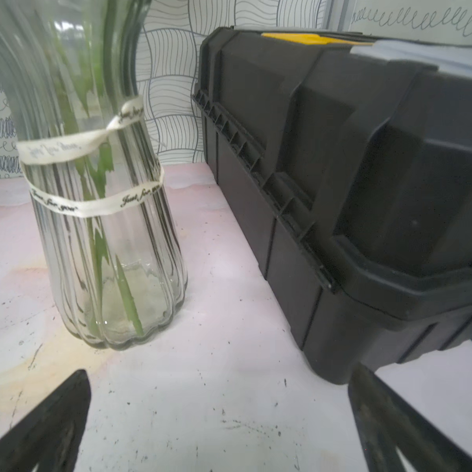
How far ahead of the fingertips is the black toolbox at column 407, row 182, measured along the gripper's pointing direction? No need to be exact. 0.04 metres
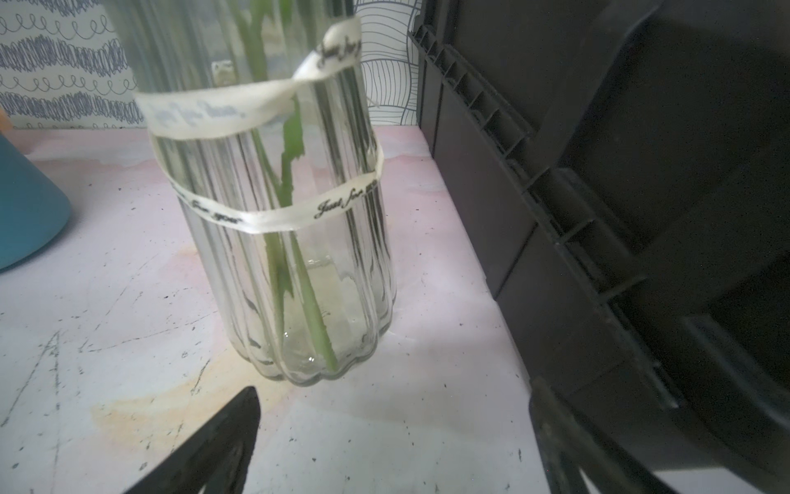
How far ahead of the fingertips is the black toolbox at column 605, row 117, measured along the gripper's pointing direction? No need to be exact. 0.05 metres
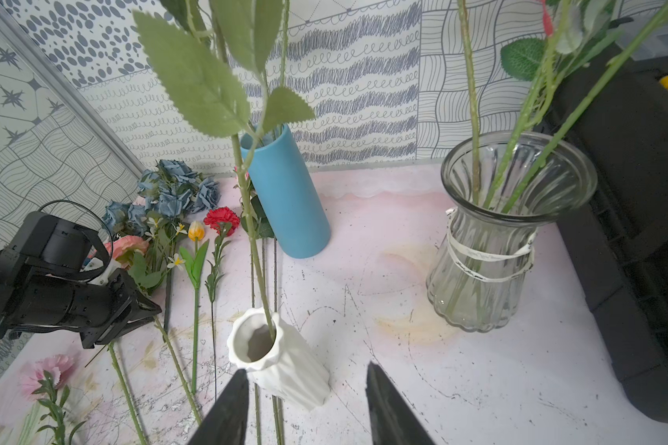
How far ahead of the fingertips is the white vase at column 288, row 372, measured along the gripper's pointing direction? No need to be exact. 0.10 metres
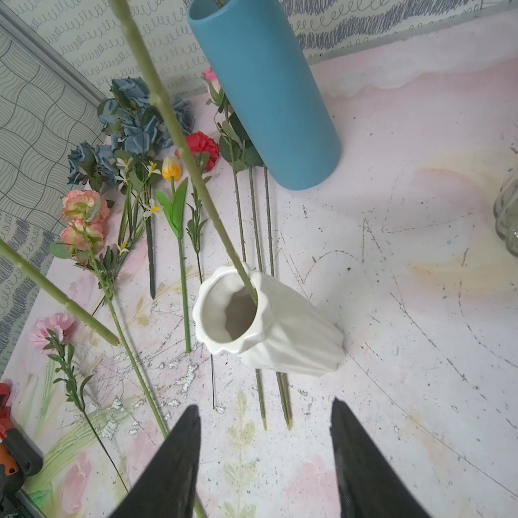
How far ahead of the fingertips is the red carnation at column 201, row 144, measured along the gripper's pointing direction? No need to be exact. 0.42 metres
